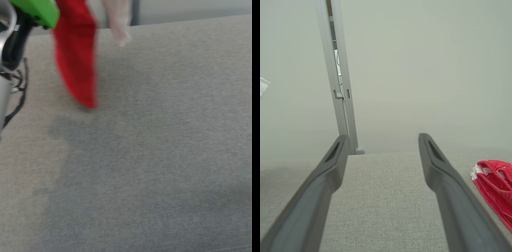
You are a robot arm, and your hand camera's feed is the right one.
Comparing the spot at pixel x=502, y=133 and the spot at pixel x=306, y=214, the more distant object is the spot at pixel x=502, y=133.
Relative to the camera, the spot at pixel x=342, y=236 sits at a depth of 238mm.
The spot at pixel x=399, y=102 is at a depth of 696mm.
In camera coordinates, the spot at pixel x=341, y=141 has a depth of 101mm.
In terms of distance to the camera, between the spot at pixel x=419, y=70 and the spot at pixel x=301, y=178 the larger belongs to the spot at pixel x=419, y=70.
The distance of the spot at pixel x=399, y=102 from the spot at pixel x=419, y=70 is about 141mm.
